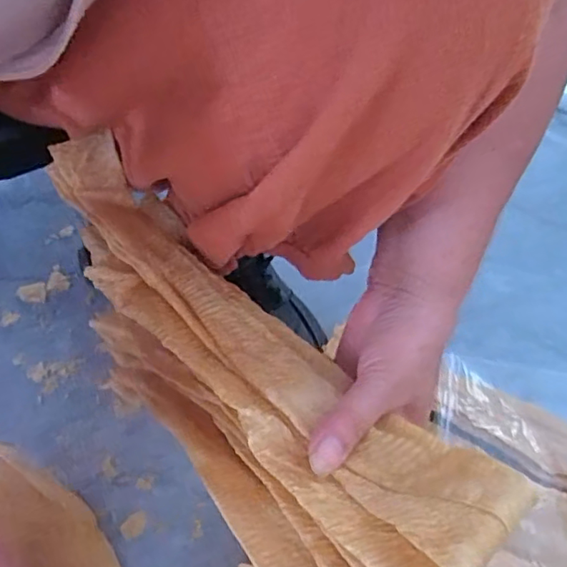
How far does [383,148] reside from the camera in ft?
0.737

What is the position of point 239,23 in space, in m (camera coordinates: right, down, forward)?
(-0.015, -0.087, 0.191)

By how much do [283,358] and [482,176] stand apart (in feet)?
0.481

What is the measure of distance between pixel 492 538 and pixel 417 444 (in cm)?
6.5

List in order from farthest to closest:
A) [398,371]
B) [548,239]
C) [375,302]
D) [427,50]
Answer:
[548,239], [375,302], [398,371], [427,50]

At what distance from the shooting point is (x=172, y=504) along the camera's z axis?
48.4cm

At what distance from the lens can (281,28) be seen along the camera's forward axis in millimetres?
186

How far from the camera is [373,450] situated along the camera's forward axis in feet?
0.905

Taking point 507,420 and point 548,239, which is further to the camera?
point 548,239

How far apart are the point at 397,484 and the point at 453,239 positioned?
5.19 inches

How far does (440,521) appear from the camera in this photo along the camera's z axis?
222 millimetres

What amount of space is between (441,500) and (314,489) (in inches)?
2.31

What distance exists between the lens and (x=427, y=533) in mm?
218

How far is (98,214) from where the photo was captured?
1.216ft

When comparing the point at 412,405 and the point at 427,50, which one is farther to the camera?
the point at 412,405

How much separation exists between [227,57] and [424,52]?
0.220 ft

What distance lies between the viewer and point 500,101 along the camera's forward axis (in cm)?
22.3

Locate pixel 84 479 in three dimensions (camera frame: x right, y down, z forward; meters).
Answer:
(-0.180, 0.178, 0.488)

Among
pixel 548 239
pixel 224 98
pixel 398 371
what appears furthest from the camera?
pixel 548 239

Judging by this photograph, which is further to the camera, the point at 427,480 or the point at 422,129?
the point at 427,480

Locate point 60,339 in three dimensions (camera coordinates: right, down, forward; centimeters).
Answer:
(-23.0, 5.8, 56.1)

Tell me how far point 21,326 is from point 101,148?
282 mm

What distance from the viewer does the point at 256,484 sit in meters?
0.293
